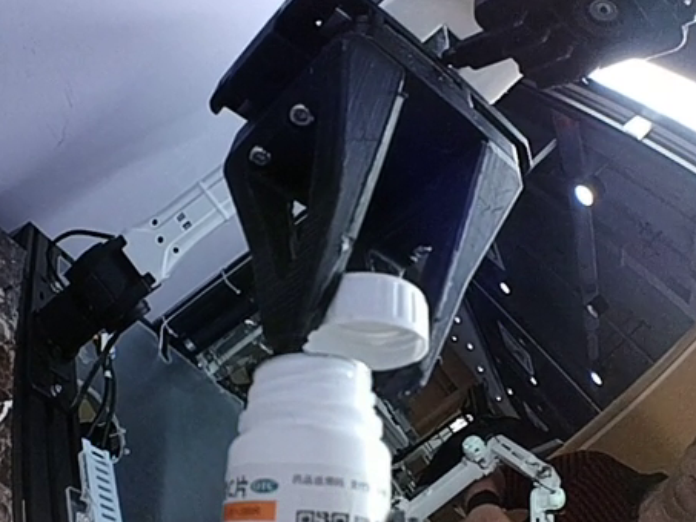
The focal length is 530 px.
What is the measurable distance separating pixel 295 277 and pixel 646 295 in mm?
4368

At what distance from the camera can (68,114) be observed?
595 mm

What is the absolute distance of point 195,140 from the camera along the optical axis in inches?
27.62

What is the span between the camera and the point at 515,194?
0.536 ft

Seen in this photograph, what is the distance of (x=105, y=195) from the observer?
2.228 ft

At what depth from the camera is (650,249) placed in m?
3.456

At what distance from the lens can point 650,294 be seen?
370.1cm

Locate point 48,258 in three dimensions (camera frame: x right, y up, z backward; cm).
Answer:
(-40.1, 0.4, -63.0)

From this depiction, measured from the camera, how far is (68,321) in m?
0.492

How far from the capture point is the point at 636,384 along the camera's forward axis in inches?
92.83

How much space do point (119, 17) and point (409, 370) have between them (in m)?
0.616

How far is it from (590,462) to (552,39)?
1086mm

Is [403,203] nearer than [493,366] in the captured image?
Yes

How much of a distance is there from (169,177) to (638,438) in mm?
2355

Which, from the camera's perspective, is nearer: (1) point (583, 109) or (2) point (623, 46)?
(2) point (623, 46)

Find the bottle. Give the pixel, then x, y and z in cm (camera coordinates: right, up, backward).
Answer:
[308,495], at (-0.6, -3.9, -8.2)

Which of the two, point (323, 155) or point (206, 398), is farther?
point (206, 398)

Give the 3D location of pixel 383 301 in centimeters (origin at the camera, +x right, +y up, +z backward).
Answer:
(0.8, -0.9, -11.8)
